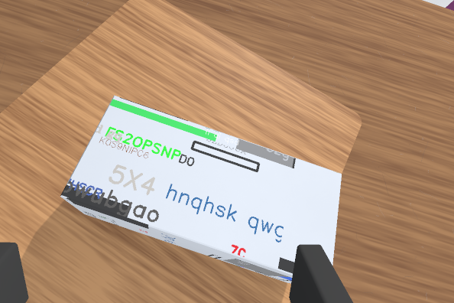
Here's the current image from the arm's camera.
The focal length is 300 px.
What's the move from fingertips to the point at (296, 21), per gripper axis? Give it in cm. Count left and up and forward as positive.
-13.1, +7.9, +30.9
How much more forward travel do the fingers need to be level with the box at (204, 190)? Give it in cm.
9.3
If the jaws kept going straight ahead, would they pass within 4.3 cm of the box? Answer yes or no.
yes
Tool tip moves 36 cm along its heading. Still short of the point at (308, 109) afterwards? Answer yes or no.
no
lateral offset of the point at (308, 109) from the gripper fingers? Give it in cm. Positive means left.
-12.5
how far left right up down to get on the point at (422, 76)
Give it in cm. Use signs: + is left and up.
-27.9, +1.6
How far does the hand need to go straight ahead to be even with the point at (422, 76)? Give it in cm.
27.6
